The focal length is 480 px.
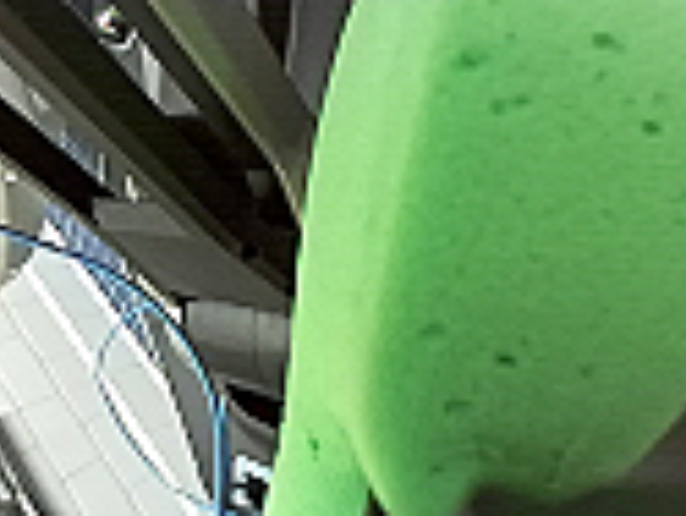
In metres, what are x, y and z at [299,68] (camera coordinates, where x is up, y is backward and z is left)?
(0.165, -0.419, 0.038)

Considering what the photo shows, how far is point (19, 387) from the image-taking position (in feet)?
3.515

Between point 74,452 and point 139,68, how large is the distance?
36.23 inches

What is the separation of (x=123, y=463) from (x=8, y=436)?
9.51 inches

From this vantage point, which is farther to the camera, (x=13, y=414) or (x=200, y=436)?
(x=13, y=414)

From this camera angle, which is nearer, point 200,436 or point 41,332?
point 200,436

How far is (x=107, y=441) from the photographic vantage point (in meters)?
1.077

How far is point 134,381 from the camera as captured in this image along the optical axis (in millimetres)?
1123

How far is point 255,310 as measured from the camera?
28.4 cm

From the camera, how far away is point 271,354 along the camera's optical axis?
0.942ft

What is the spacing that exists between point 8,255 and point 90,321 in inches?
25.38

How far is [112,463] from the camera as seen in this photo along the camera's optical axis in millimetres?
1053

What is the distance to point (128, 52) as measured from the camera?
0.476 meters

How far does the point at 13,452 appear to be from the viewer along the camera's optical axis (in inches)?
38.76

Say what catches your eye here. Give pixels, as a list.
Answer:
- sponge (535,249)

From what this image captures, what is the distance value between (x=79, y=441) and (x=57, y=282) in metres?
0.375

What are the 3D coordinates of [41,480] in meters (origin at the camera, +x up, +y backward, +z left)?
(-0.461, -0.976, 0.625)
